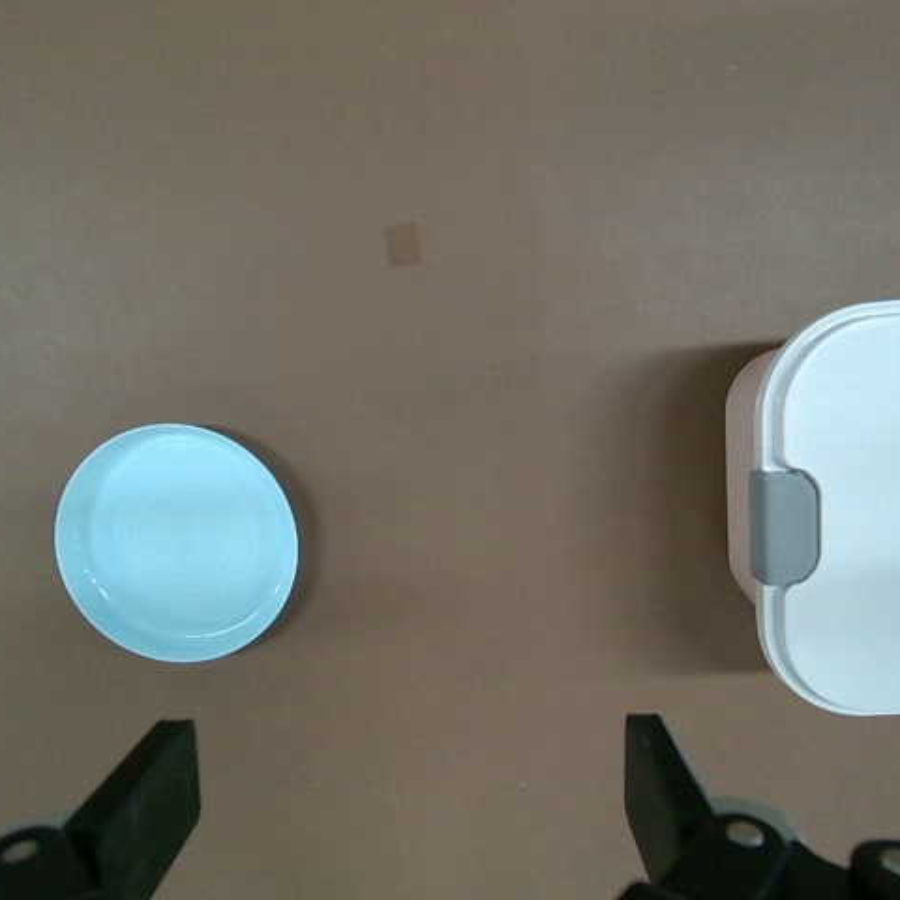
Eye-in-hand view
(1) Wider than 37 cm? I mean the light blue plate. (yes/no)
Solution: no
